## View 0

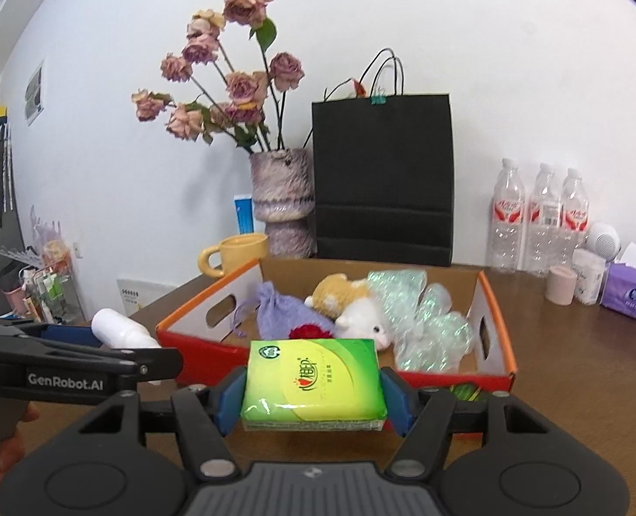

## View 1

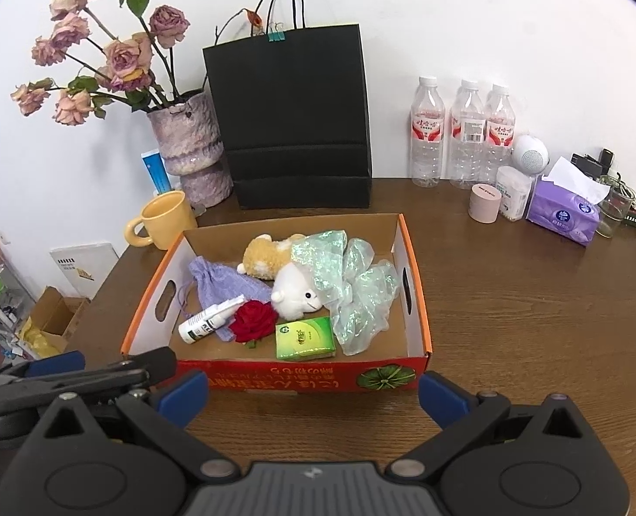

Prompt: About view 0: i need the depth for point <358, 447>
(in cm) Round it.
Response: 23 centimetres

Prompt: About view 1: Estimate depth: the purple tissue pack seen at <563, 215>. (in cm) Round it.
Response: 45 centimetres

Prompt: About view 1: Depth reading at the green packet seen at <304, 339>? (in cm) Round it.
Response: 35 centimetres

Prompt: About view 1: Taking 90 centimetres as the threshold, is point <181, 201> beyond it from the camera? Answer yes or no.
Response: No

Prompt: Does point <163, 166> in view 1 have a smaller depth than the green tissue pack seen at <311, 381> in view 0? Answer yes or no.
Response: No

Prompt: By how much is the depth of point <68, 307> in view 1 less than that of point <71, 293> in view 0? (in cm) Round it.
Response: 26 centimetres

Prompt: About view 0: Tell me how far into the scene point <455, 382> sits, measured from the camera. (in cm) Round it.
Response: 20 centimetres

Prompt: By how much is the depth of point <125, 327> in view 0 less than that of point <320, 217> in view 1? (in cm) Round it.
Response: 26 centimetres

